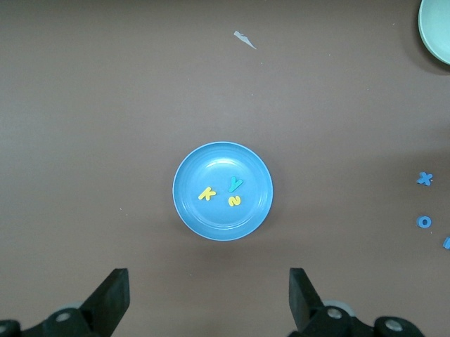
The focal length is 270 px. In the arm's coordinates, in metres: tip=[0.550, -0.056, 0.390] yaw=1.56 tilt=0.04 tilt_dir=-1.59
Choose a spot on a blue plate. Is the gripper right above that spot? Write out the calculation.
Blue plate: at (222, 182)
Spot straight below the gripper: (229, 185)
Offset right in the image ≈ -0.015 m
Offset up in the image ≈ 0.007 m
Image right, in the arm's axes = (cos(yaw), sin(yaw)) = (cos(1.56), sin(1.56)) = (0.011, 1.000)
Image up, in the arm's axes = (-sin(yaw), cos(yaw)) = (-1.000, 0.011)
Move = offset right · image right + offset up · image up = -0.015 · (0.011, 1.000) + 0.007 · (-1.000, 0.011) = (-0.007, -0.015) m
Goal = tip + move = (0.550, -0.056) + (-0.007, -0.015) = (0.543, -0.071) m
Distance to move = √((-0.007)² + (-0.015)²) = 0.017 m
Lined up (within 0.02 m)? 0.017 < 0.02, so yes
